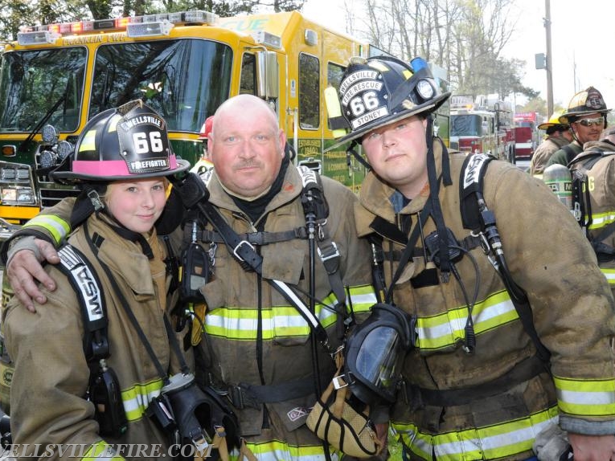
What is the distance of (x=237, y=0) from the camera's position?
1442 centimetres

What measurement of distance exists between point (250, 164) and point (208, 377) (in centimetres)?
93

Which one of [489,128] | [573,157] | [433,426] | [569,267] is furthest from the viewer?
[489,128]

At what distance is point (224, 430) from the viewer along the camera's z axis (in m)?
2.29

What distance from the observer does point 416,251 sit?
228cm

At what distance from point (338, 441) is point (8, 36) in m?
13.2

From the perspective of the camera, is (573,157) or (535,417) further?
(573,157)

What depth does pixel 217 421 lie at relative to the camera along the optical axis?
2254 millimetres

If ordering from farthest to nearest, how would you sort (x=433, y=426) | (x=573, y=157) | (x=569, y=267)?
(x=573, y=157), (x=433, y=426), (x=569, y=267)

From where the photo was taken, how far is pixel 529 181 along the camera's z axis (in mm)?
2078

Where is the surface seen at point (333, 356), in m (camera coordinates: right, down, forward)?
(0.11, 0.54, 2.53)

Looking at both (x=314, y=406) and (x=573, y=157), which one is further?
(x=573, y=157)

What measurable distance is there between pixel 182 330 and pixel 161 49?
408 centimetres

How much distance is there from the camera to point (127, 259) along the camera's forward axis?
2169 millimetres

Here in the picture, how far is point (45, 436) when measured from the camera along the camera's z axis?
1808mm

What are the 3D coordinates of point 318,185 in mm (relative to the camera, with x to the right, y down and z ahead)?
(50, -200, 2666)

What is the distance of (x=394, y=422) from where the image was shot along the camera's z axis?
258 cm

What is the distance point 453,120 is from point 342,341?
1660cm

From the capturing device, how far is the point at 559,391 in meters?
2.00

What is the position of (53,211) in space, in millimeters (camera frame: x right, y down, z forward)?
(-1078, -80, 2518)

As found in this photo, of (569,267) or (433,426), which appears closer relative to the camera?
(569,267)

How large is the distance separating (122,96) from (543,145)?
4.59 m

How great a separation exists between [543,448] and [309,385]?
3.04 feet
